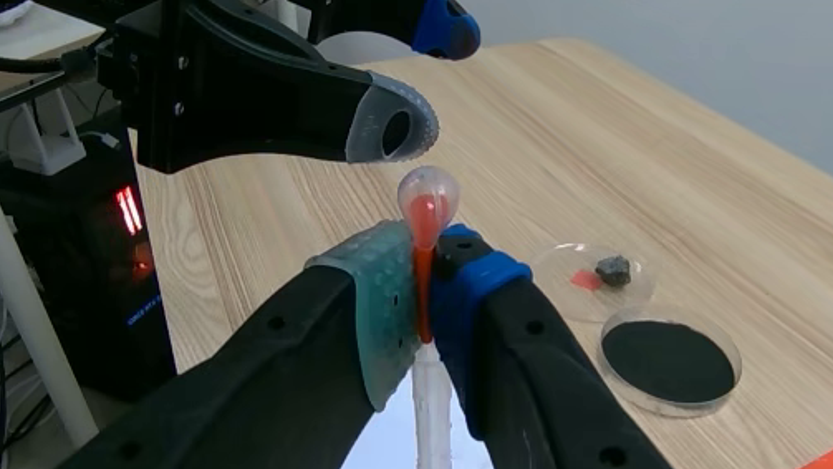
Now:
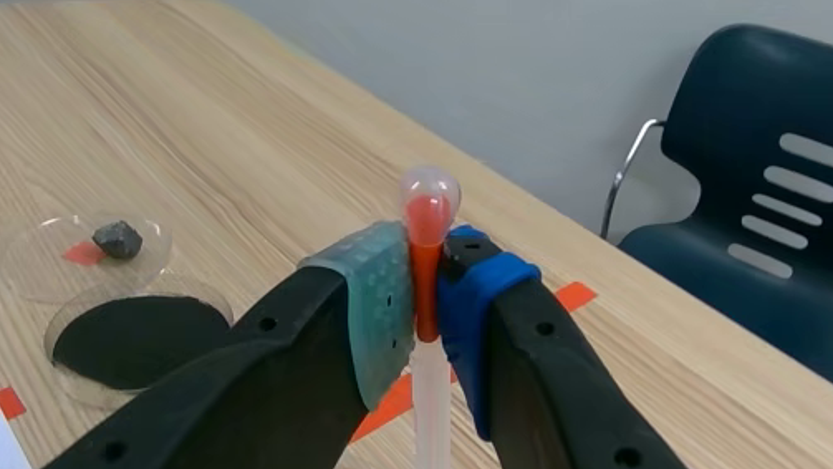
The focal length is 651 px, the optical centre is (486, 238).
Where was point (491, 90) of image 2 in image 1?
[820, 117]
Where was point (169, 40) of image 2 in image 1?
[565, 84]
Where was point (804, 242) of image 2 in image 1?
out of view
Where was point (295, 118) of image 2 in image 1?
[698, 158]
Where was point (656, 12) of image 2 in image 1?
out of view
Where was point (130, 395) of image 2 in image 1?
[669, 404]
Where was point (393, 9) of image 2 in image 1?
[725, 39]
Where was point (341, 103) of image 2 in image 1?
[733, 143]
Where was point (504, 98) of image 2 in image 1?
out of view
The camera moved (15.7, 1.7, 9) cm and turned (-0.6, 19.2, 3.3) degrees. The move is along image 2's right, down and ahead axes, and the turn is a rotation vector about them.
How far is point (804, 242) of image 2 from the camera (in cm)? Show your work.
In image 1: out of view, so can't triangulate
Depth by eye ≈ 106.1 cm
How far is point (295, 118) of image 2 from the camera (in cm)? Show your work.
In image 1: (698, 158)
Lens distortion: small
Without the rotation = (698, 158) rotated by (0.6, -19.2, -3.3) degrees = (468, 150)
Parallax in x = 468 - 295 = 173 px
Pixels from centre = 468 - 486 = -18 px
Depth = (focal length · move right - pixels from centre · move ahead) / parallax = (651 · 15.7 - (-18) · 9) / 173 = (10220.7 - (-162)) / 173 = 10382.7 / 173 = 60.0 cm
